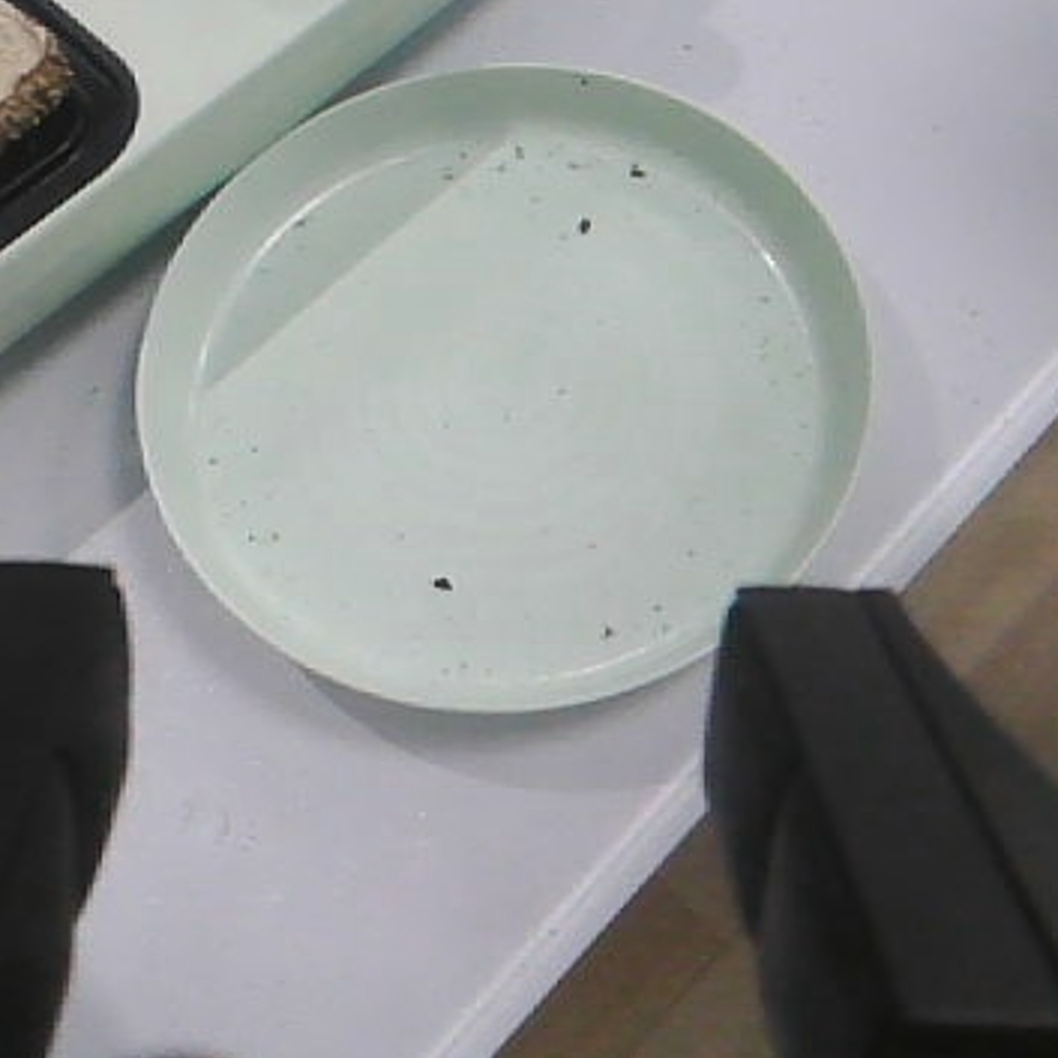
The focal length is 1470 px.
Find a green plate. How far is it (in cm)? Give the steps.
Position in the image: (505, 376)
Opposite edges: (139, 388), (867, 388)
Size in the image = 867 - 139 = 728 px
Physical size ≈ 18.2 cm
Depth = focal length × physical size / size in the image = 1470 × 18.2 / 728 = 36.8 cm
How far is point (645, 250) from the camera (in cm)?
39.9
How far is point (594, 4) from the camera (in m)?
0.45
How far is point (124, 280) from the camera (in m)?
0.42
